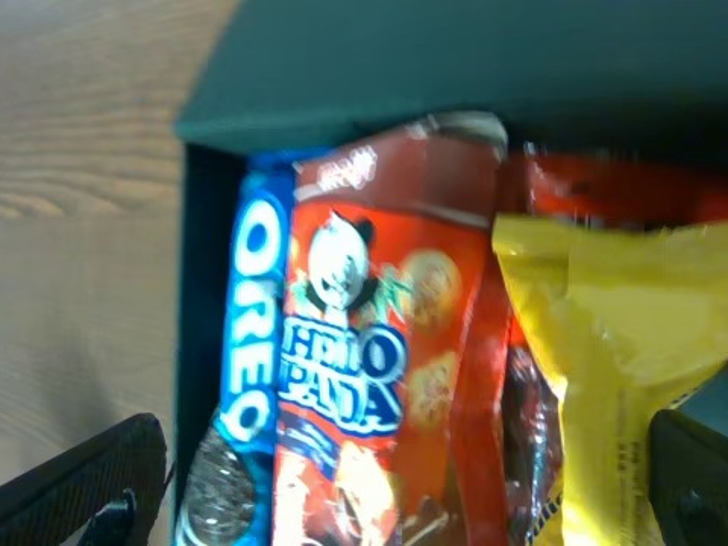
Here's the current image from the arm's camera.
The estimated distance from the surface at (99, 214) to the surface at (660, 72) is 36 cm.
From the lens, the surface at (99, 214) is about 36 cm away.
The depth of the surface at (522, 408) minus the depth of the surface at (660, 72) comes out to 4 cm.
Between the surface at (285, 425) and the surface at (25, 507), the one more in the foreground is the surface at (25, 507).
